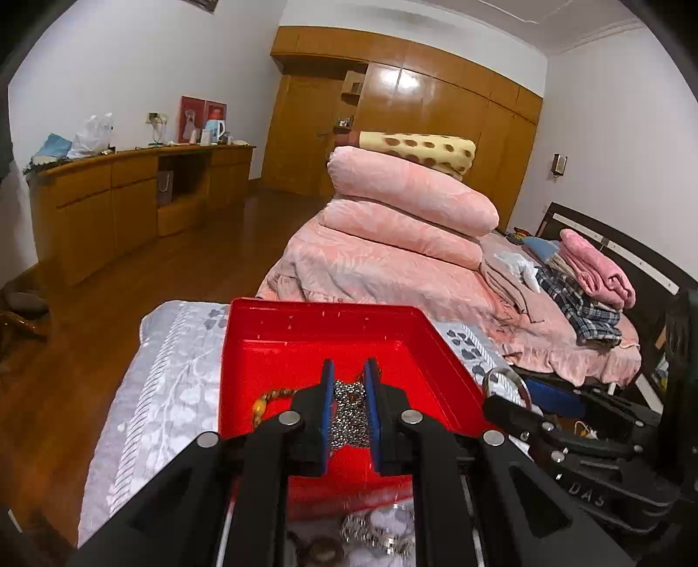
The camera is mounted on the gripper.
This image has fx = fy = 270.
Next, the distance between the spot at pixel column 252, row 324 and the spot at pixel column 269, row 173. In cm, please.
Answer: 385 centimetres.
Which one's nearer, the spot at pixel column 526, row 158 or the spot at pixel column 269, row 173?
Answer: The spot at pixel column 526, row 158.
Tell me how far it is between the spot at pixel column 523, row 165 and the spot at pixel column 365, row 477. In cm, please.
Answer: 384 centimetres.
